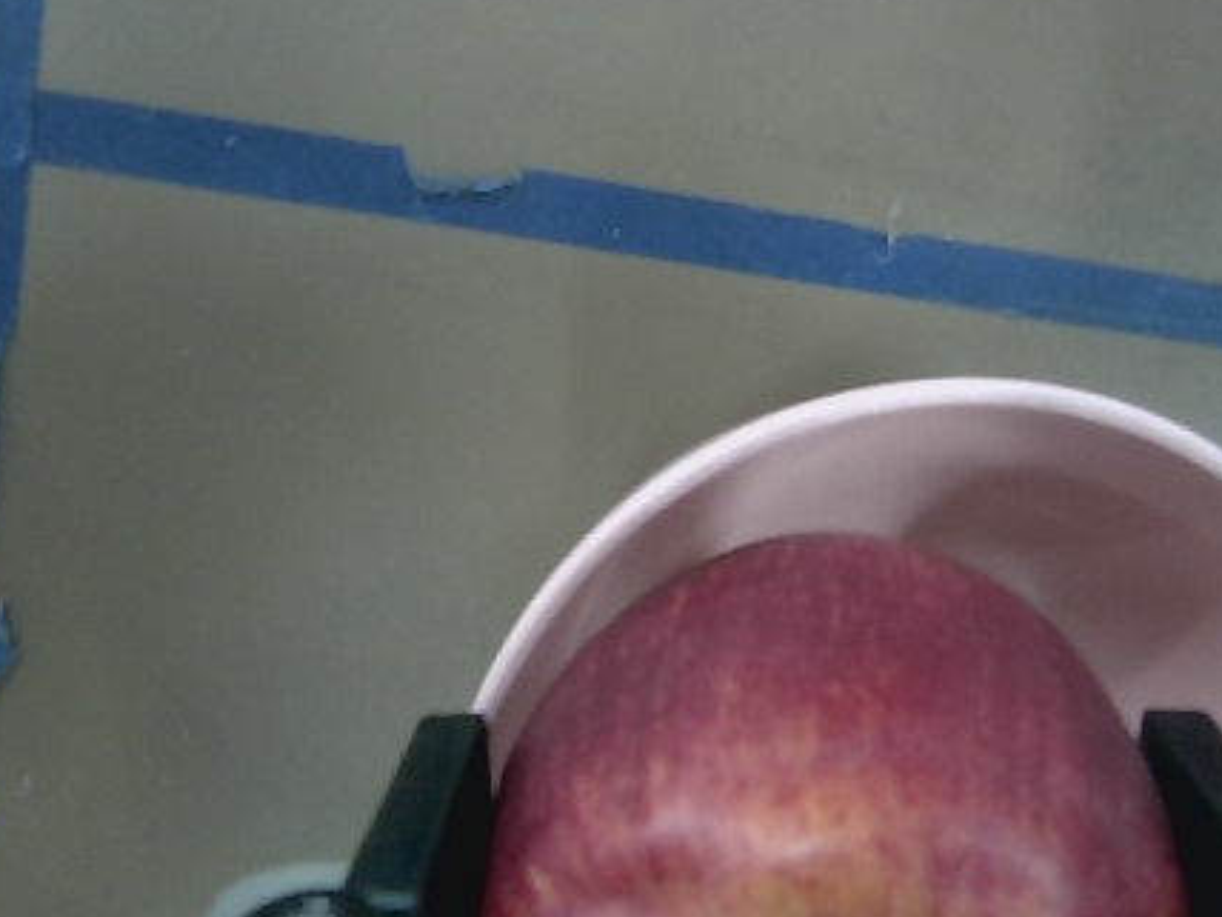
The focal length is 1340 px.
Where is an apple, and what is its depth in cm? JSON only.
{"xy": [835, 875], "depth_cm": 11.3}
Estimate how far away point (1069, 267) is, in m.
0.203
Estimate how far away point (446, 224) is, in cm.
18.9
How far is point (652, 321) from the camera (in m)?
0.196
